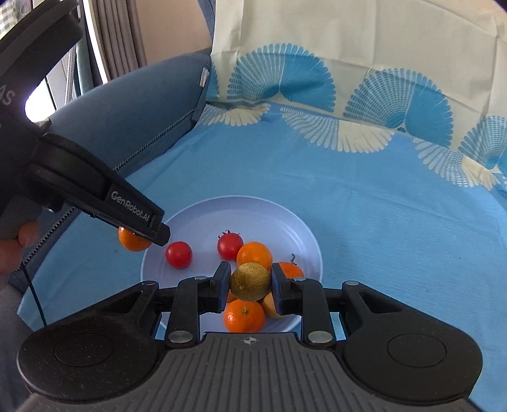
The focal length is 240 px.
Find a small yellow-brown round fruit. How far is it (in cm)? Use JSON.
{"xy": [250, 280], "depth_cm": 12.5}
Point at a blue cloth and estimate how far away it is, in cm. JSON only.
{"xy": [425, 239], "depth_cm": 26.6}
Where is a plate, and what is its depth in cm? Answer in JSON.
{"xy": [261, 221], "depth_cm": 29.7}
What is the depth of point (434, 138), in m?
0.400
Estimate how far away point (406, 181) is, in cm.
34.8
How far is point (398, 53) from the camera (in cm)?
34.2
